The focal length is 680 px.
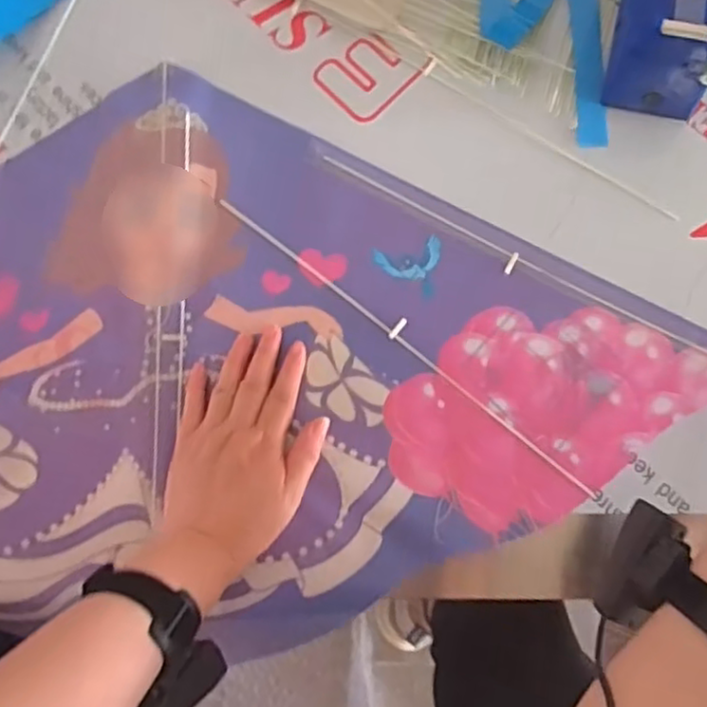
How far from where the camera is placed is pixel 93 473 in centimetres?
52.0

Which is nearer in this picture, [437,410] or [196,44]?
[437,410]

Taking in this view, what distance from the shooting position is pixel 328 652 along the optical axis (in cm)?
90.6

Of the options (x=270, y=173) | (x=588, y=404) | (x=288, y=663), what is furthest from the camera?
(x=288, y=663)

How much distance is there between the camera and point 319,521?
0.498m

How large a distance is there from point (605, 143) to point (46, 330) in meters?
0.462

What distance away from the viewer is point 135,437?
1.710 ft

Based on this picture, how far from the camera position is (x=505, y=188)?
52.7cm

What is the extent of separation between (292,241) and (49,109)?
0.783 ft

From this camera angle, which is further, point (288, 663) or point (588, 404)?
point (288, 663)

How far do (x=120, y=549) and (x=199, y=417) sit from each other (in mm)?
108

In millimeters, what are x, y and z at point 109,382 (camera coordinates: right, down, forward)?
(-182, 20, 533)

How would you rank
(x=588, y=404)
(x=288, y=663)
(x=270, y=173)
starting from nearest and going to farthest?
(x=588, y=404), (x=270, y=173), (x=288, y=663)

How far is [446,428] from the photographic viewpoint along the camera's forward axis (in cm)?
49.9

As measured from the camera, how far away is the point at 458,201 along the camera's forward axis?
1.744ft

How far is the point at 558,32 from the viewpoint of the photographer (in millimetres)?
539

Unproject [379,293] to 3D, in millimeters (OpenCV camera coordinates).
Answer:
(21, -47, 520)

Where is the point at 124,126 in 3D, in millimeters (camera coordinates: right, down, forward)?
(-187, -189, 566)

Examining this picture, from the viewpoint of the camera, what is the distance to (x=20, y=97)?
583 mm

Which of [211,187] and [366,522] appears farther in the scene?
[211,187]

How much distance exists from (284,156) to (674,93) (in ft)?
0.995

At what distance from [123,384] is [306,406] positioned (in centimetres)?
14.1

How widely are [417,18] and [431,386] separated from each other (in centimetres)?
31.0
